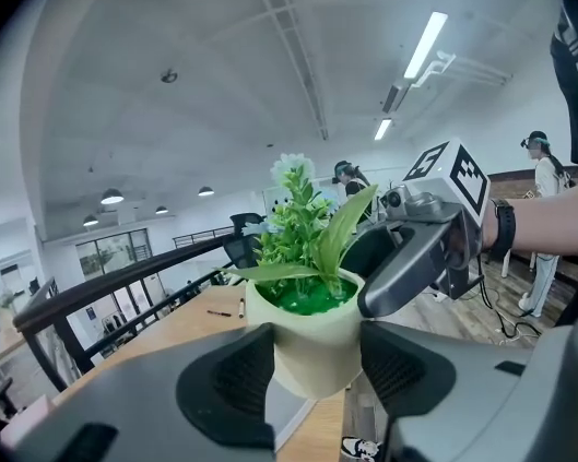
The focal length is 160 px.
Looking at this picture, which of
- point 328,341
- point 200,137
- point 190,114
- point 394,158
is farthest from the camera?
point 394,158

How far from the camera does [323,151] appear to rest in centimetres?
536.7

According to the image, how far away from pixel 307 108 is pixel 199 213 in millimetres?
5791

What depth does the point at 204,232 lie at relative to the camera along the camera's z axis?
6.95 metres

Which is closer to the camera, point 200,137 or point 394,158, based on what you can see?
point 200,137

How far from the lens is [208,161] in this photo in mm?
5621

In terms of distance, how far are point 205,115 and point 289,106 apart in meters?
1.88

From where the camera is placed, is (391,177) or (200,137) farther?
(391,177)

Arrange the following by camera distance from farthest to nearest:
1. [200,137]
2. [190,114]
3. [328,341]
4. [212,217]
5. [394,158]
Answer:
1. [212,217]
2. [394,158]
3. [200,137]
4. [190,114]
5. [328,341]

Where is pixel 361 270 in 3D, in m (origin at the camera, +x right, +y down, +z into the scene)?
(0.083, 0.045, 0.174)

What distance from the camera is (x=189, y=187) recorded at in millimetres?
6371

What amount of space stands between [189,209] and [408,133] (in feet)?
29.20

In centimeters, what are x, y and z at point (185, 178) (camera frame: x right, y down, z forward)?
(-421.7, -213.7, 618.1)

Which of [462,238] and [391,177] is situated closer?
[462,238]

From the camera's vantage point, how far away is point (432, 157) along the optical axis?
123 mm

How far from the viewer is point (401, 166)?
4554 mm

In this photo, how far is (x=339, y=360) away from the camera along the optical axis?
8.4cm

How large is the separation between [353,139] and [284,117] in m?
2.57

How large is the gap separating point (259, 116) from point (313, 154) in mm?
2385

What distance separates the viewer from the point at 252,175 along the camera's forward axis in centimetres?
605.4

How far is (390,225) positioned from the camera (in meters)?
0.16

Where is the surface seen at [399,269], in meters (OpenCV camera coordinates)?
(0.070, 0.024, 0.089)

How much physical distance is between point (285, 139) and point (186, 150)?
309.8 cm
